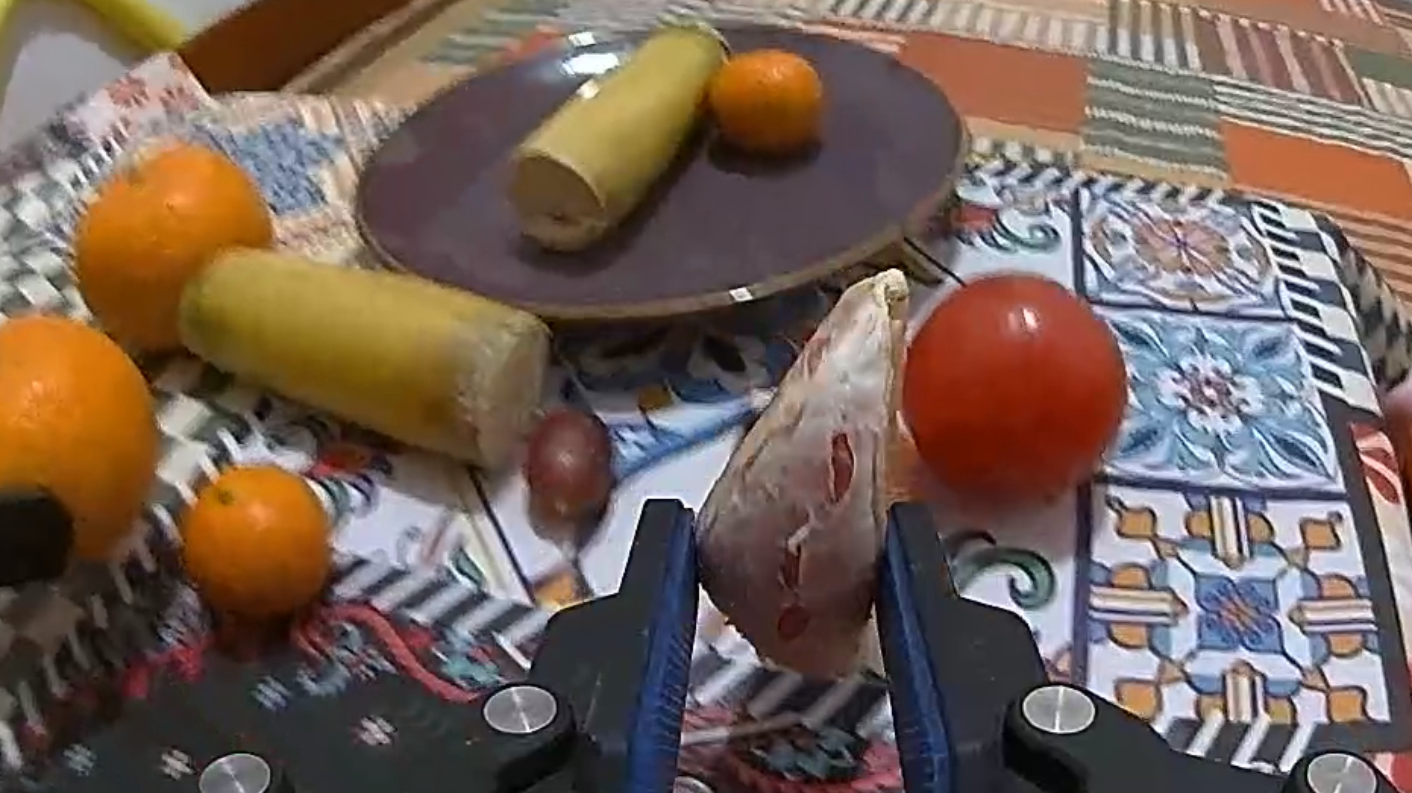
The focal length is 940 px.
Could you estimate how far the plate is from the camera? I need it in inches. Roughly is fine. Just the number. 11
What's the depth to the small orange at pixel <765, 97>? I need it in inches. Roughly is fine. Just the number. 12
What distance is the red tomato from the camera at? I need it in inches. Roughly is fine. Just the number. 7
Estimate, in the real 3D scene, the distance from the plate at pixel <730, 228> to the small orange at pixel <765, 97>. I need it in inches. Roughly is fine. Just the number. 2
